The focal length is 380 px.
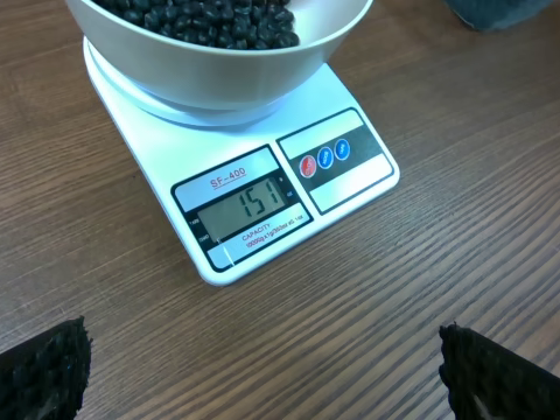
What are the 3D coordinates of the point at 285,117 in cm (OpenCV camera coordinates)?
(0.3, -6.0, 24.7)

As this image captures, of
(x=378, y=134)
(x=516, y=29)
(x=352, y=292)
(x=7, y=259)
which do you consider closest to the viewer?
(x=7, y=259)

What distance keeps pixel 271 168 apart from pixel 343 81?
121 millimetres

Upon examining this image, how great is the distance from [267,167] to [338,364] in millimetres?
123

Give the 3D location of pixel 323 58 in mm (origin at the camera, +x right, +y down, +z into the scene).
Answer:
(22, -76, 191)

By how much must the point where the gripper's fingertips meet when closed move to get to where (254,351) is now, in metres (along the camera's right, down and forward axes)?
(-0.011, 0.045, 0.115)

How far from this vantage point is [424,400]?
0.223 meters

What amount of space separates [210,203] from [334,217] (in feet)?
0.251

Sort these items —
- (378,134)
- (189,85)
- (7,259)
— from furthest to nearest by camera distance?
(378,134) > (7,259) > (189,85)

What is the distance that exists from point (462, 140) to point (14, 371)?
12.82 inches

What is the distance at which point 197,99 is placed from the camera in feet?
0.613

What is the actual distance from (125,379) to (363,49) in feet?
0.990

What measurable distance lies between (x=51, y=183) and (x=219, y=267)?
0.112m

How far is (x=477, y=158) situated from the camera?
1.010 ft

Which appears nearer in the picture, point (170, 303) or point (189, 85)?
point (189, 85)

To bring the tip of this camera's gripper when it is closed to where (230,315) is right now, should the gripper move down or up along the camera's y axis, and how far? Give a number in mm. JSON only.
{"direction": "down", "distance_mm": 26}

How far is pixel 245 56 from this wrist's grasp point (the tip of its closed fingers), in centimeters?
11.3

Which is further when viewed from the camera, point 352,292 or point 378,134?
point 378,134

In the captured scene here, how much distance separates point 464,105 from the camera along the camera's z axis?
32.9cm

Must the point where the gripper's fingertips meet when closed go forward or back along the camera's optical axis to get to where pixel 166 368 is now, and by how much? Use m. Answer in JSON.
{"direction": "forward", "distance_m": 0.101}

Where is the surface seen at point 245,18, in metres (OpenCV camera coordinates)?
(-0.021, -0.118, 0.231)

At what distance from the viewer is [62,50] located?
255 millimetres

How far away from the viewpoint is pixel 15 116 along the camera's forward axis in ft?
0.752

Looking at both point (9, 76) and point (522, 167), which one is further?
point (522, 167)

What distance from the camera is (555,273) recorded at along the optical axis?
0.282 m

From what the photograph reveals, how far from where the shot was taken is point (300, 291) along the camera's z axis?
23.0cm

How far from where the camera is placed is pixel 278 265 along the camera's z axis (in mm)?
233
